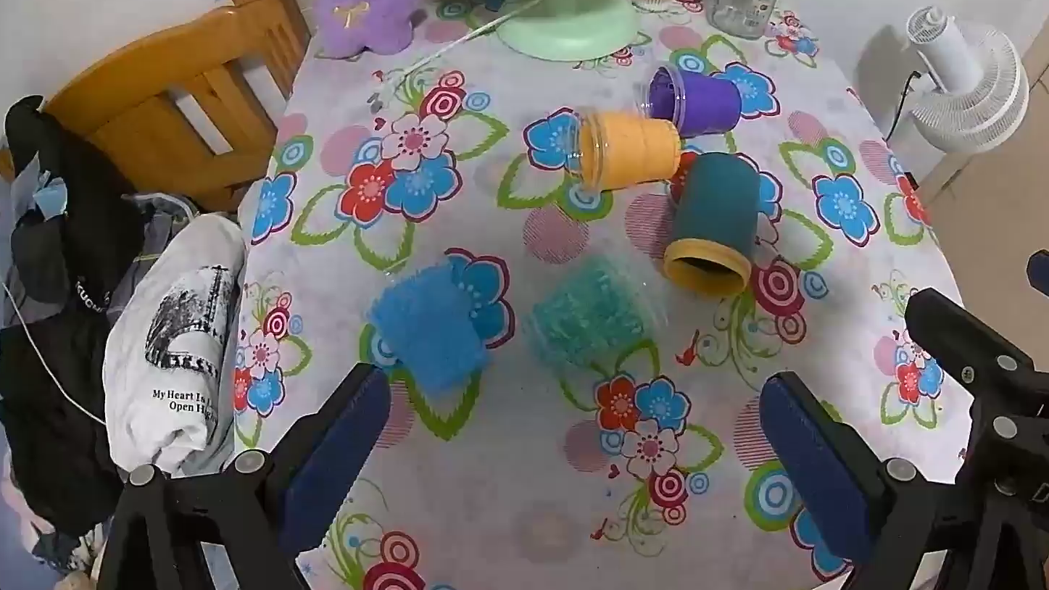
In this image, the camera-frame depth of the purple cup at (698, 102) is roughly 372 millimetres.
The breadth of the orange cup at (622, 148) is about 62 millimetres.
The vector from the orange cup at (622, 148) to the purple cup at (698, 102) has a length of 99 millimetres.
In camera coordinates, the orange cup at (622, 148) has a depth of 333 millimetres.
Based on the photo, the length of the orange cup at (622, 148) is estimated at 92 millimetres.
